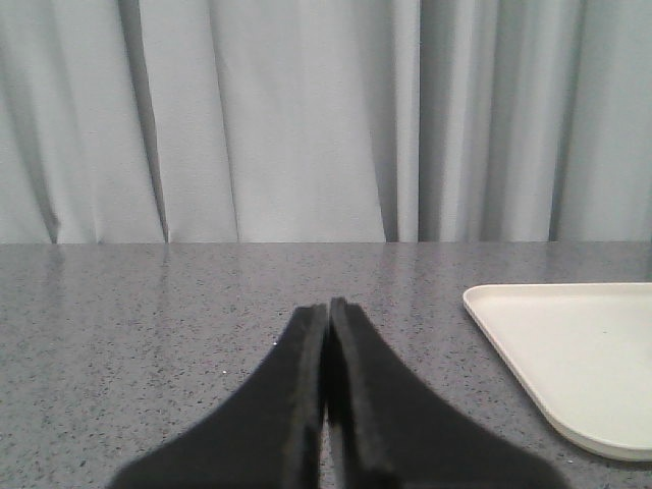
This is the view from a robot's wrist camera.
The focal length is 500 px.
So how far away from us is the spot at pixel 344,141 in this picture, in millimeters?
approx. 609 mm
Is the spot at pixel 127,30 located more distant from the camera compared to the spot at pixel 441,296? Yes or no?
yes
Checking: how far is the spot at pixel 501,258 from my camera right now, in millimeters?
approx. 578 mm
Estimate the camera's range to the spot at pixel 438,332. In millimeters, please.
approx. 393 mm
Can you estimate how far the spot at pixel 496,95 is from the spot at pixel 441,296, in millimeters?
approx. 306 mm
Please report the distance between the lens and the spot at pixel 80,80. In millimeters, please.
approx. 575 mm
How distant is the spot at pixel 438,332 from the spot at pixel 80,80, in millimeters?
approx. 478 mm
what is distance between the spot at pixel 501,258 and the spot at pixel 127,30
In millimeters, please.
approx. 503 mm
